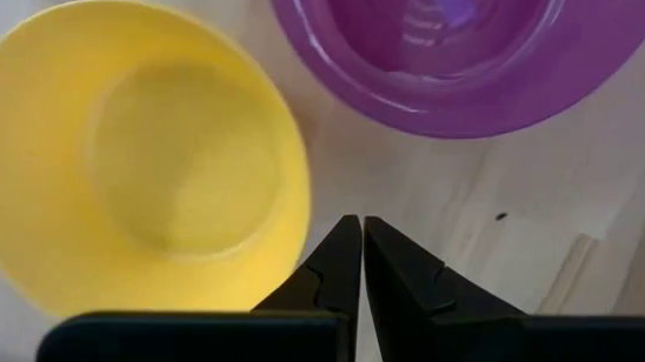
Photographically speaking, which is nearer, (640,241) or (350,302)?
(350,302)

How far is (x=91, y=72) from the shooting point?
0.15 metres

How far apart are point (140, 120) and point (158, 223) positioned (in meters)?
0.05

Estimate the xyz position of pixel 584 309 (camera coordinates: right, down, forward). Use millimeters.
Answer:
(121, 60, 174)

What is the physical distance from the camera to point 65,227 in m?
0.16

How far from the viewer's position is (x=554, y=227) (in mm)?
168

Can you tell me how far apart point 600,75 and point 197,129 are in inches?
6.66

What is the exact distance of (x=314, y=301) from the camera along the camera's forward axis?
0.06 metres

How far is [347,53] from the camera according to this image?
0.16 metres

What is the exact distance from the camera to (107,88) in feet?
0.54

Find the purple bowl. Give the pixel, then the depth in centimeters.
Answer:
(473, 40), 15.3 centimeters

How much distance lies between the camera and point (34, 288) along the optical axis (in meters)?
0.14

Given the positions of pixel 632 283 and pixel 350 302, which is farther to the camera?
pixel 632 283

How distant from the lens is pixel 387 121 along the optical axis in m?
0.12

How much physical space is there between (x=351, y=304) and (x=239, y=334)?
0.03m

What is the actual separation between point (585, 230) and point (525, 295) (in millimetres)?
39

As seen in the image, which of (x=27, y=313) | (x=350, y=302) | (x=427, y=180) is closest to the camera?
(x=350, y=302)

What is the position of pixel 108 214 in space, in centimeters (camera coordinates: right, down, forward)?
(-9.8, 1.5, 17.6)
